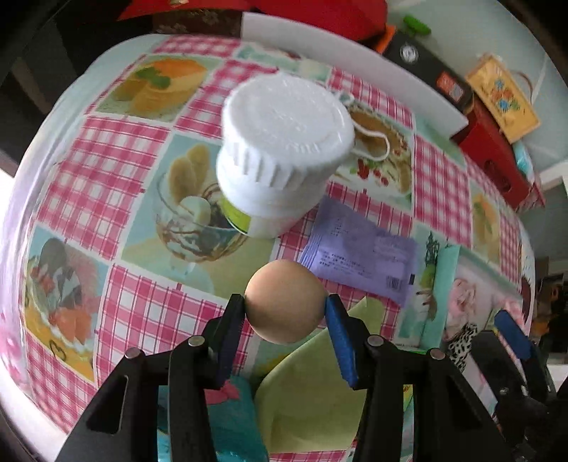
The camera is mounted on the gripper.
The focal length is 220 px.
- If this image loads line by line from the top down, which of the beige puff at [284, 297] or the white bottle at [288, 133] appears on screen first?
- the white bottle
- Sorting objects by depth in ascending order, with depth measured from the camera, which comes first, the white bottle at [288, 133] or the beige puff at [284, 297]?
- the white bottle
